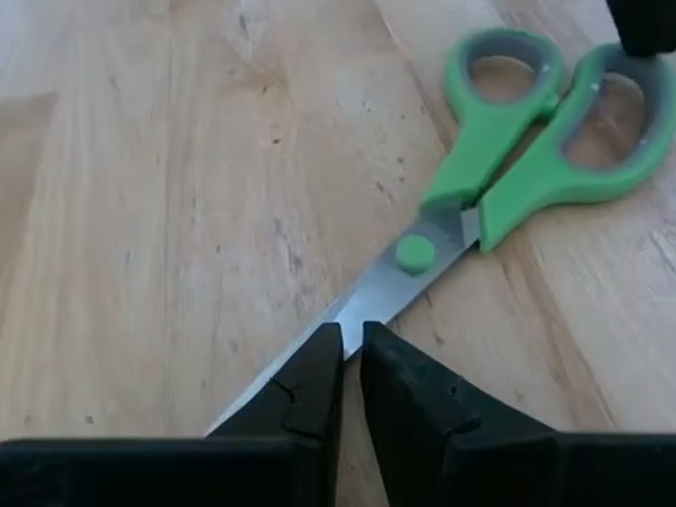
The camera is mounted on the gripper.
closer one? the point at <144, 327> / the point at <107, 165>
The point at <144, 327>.
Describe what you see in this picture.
A pair of scissors with green handles lies on a light wooden surface, with my black gripper fingers in the foreground and another dark object partly visible at the top right.
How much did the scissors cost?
I can't tell the price of the scissors from this photo.
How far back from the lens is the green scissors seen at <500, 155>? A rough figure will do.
~125 mm.
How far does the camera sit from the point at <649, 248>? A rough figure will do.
~118 mm.
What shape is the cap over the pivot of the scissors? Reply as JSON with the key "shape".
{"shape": "round"}
